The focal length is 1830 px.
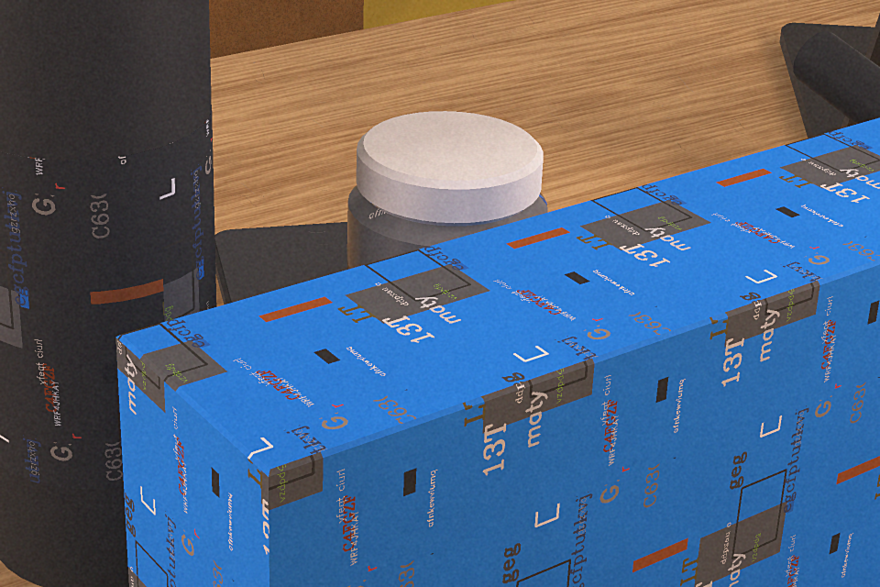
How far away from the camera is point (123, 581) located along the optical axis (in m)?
0.578

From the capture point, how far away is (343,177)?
2.851ft

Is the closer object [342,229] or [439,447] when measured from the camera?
[439,447]

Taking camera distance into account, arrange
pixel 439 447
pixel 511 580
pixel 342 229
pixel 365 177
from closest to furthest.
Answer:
pixel 439 447, pixel 511 580, pixel 365 177, pixel 342 229

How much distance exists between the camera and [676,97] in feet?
3.200

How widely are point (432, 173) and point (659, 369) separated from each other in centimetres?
20.4

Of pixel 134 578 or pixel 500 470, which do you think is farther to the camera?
pixel 134 578

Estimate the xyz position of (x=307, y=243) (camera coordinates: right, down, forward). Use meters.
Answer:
(-0.057, -0.022, 0.787)

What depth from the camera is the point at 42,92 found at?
0.499 meters

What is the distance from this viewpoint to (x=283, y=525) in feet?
1.013

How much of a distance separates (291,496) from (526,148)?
0.273 meters

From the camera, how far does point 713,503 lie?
379 mm

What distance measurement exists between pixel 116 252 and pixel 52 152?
0.036 meters

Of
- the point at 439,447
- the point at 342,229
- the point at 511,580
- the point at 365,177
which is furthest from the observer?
the point at 342,229

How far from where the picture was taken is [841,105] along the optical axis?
26.94 inches

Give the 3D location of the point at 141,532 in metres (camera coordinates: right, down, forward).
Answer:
(-0.058, 0.046, 0.355)

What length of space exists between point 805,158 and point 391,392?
14.5 centimetres

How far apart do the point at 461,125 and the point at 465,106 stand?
37.8cm

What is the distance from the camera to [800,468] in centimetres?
39.3

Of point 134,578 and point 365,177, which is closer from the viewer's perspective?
point 134,578

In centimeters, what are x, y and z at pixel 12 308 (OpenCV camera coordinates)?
(-12.5, 0.4, 53.5)

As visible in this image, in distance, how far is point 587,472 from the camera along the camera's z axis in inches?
13.81

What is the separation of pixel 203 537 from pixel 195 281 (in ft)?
0.743
